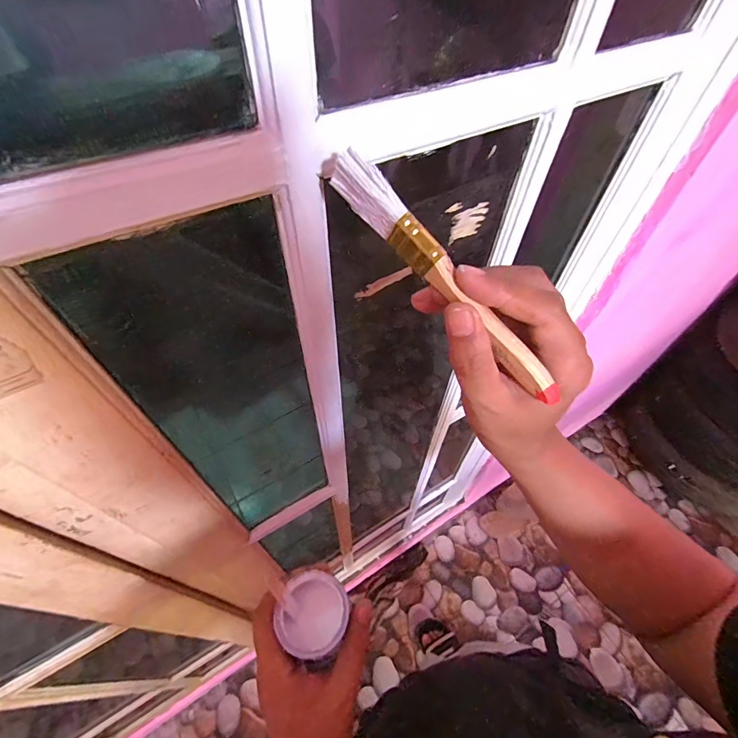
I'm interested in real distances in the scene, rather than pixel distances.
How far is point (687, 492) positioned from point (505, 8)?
2.039 metres

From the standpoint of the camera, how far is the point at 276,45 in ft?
0.521

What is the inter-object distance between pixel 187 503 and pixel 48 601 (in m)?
0.140

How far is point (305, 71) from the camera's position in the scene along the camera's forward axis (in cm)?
16.9

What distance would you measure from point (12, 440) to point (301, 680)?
0.825ft

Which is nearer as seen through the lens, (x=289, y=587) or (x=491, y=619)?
(x=289, y=587)

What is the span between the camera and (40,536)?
0.287 m

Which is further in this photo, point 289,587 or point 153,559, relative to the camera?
point 153,559

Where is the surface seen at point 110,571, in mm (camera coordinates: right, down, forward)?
(-248, 194, 371)

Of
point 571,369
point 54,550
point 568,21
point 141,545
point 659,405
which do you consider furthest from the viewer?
point 659,405

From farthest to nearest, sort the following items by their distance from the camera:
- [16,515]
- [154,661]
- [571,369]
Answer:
[154,661] > [16,515] > [571,369]

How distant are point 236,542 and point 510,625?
1202 mm

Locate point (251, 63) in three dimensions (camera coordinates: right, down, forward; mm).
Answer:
(-50, -131, 165)

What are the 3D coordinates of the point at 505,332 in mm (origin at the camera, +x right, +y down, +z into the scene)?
(70, -19, 198)

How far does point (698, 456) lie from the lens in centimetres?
158.7

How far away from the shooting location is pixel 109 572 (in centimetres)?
37.2

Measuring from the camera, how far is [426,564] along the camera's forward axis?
1.385 m

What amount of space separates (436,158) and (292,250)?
16.8cm

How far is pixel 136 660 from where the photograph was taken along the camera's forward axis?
4.046 feet

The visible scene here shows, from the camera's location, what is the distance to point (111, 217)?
0.180 metres

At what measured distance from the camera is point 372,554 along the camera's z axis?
1.245 metres

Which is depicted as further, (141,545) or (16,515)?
(141,545)

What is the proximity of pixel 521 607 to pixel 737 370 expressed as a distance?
1057 millimetres
